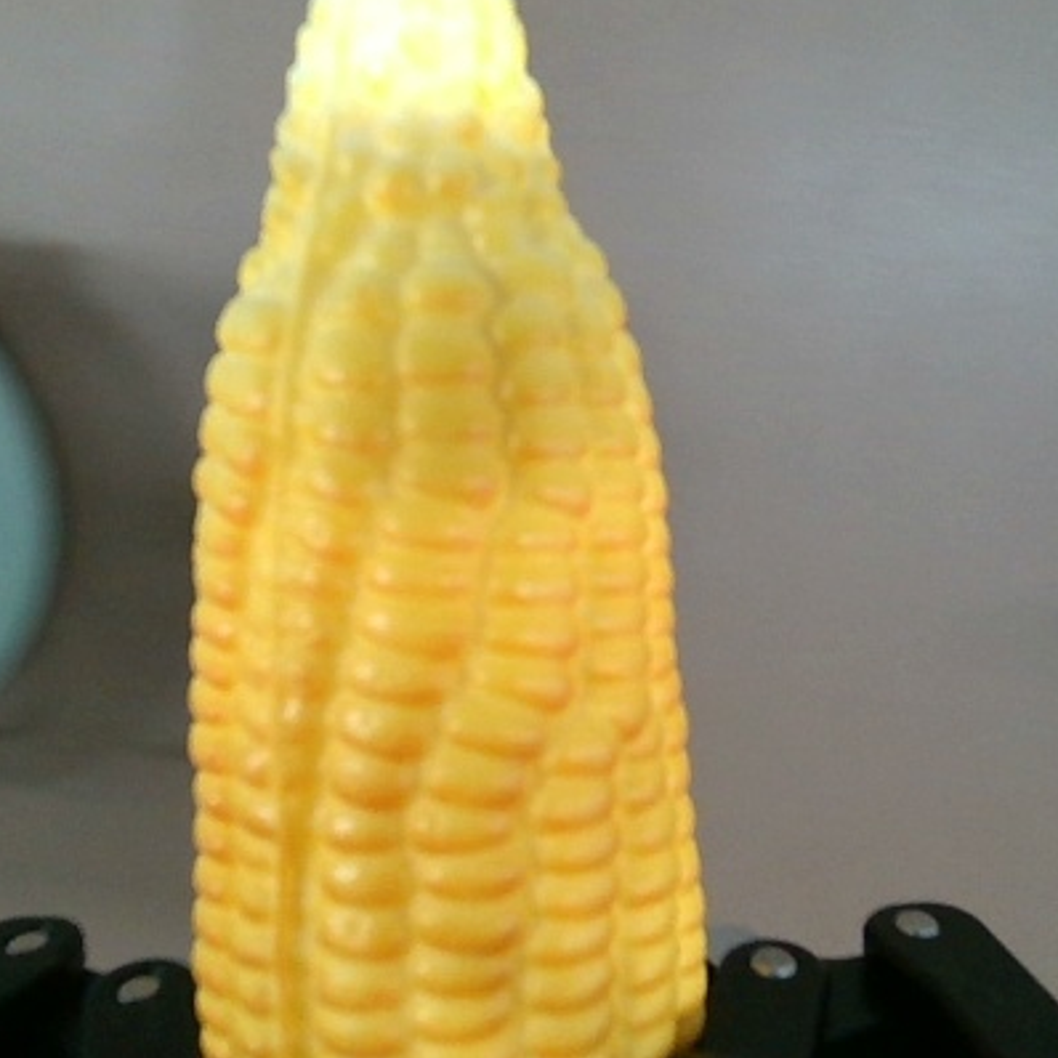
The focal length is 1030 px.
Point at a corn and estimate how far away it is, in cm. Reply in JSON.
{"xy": [439, 649], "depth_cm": 8.2}
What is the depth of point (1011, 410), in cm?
42.3
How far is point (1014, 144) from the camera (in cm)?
40.0
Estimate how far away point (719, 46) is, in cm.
39.9
